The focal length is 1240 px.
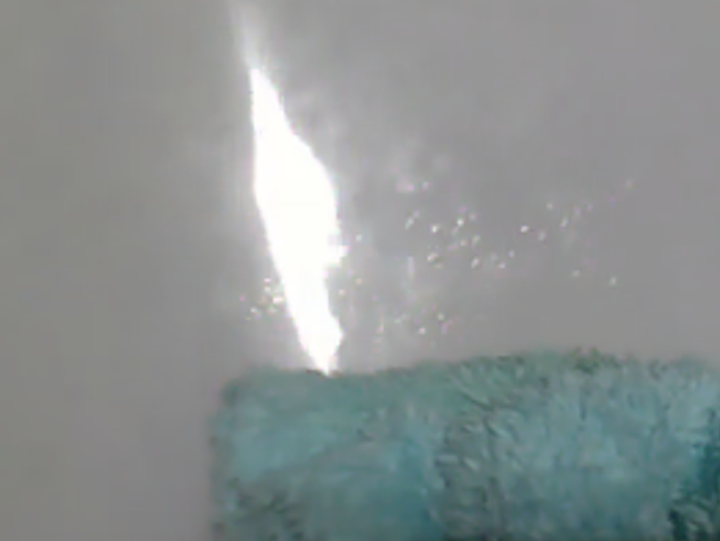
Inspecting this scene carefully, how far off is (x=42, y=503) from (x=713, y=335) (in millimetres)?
130

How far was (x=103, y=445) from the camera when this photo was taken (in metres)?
0.23

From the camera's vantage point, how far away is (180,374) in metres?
0.23

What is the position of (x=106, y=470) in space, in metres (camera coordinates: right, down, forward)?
(-0.047, 0.037, 0.231)

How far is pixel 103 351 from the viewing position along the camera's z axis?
23.3 cm

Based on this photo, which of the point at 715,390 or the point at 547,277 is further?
the point at 547,277

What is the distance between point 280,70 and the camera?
0.24m

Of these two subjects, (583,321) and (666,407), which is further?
(583,321)

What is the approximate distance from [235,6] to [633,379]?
4.55 inches

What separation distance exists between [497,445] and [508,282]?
81mm

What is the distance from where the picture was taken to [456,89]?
0.24 meters

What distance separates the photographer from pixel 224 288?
235 mm

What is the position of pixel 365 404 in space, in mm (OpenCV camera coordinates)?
(1, 19, 175)

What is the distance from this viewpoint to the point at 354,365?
0.23 metres

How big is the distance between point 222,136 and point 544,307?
7.0 centimetres

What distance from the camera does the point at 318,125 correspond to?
239 millimetres

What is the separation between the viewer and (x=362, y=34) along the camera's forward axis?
24.1cm

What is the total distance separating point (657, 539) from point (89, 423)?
116 millimetres

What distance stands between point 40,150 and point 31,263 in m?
0.02

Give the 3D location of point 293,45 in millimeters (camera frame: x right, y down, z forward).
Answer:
(-13, -43, 240)
